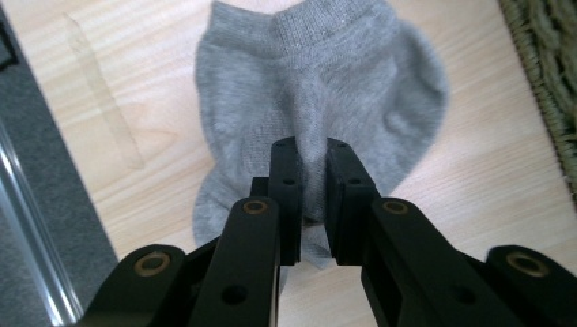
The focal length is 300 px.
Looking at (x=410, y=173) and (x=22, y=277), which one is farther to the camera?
(x=22, y=277)

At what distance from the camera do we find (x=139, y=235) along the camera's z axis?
0.530 ft

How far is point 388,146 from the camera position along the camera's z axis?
14.5cm

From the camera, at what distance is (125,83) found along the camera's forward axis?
0.511 feet

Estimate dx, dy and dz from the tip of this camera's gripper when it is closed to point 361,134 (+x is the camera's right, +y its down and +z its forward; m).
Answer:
(0.024, -0.016, 0.028)

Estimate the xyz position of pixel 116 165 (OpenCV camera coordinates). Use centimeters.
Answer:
(-9.3, 0.1, 15.9)

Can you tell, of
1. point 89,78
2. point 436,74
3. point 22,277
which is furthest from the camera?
point 22,277

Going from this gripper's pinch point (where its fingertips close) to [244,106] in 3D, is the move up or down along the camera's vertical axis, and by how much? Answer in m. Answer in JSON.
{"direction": "up", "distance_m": 0.029}

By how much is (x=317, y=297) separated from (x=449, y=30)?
0.506ft

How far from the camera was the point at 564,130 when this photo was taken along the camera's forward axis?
0.140 meters

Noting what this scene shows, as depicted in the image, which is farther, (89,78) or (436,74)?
(89,78)

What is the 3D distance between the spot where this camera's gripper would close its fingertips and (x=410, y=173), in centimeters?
6.6

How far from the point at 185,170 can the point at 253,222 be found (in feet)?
0.327

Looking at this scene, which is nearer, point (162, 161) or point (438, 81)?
point (438, 81)

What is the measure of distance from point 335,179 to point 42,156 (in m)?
0.995

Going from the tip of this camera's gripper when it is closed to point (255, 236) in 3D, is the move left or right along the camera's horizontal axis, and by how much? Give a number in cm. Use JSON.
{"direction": "left", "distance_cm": 1.7}

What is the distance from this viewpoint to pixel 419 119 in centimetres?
14.0

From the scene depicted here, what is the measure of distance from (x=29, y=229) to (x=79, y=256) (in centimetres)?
14.8

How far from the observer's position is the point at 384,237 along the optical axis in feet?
0.222

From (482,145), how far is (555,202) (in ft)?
0.158

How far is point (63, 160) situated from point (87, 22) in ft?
2.721

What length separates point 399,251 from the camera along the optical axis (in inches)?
2.38

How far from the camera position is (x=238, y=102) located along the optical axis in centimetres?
14.0

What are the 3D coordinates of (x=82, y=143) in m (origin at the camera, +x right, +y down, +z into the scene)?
(-0.112, -0.011, 0.159)

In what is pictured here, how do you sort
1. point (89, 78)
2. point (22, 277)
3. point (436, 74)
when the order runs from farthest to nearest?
1. point (22, 277)
2. point (89, 78)
3. point (436, 74)

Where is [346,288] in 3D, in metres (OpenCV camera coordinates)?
(0.031, 0.067, 0.159)

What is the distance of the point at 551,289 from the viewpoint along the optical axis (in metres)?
0.054
